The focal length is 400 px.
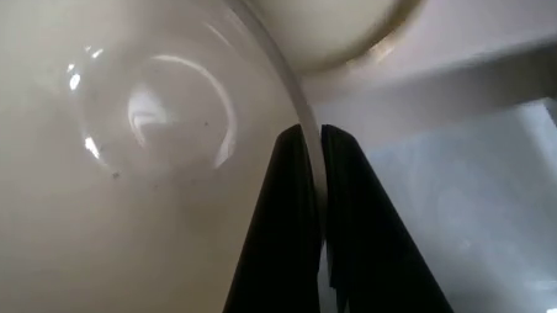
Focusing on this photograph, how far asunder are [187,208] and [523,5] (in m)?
0.21

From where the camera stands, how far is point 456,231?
2.029ft

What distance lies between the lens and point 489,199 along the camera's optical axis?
604 millimetres

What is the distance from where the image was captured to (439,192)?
63.0 cm

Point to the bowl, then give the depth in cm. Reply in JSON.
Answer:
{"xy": [78, 138], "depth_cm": 19.9}

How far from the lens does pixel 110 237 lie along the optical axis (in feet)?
0.63

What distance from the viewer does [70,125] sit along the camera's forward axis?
19.7 centimetres

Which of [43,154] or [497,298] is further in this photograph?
[497,298]

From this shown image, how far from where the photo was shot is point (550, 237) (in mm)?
573

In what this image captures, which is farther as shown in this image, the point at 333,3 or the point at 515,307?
the point at 515,307

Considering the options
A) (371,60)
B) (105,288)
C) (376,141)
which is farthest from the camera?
(376,141)

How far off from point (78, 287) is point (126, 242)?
0.089 ft

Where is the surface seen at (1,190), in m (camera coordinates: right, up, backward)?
(-0.122, -0.015, -0.180)

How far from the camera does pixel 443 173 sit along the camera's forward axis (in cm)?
62.9

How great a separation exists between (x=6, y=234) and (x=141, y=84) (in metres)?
0.09

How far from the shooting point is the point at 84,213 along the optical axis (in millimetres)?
193

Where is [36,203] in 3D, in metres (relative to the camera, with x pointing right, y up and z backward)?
(-0.111, -0.022, -0.186)

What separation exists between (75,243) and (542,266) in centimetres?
62.2
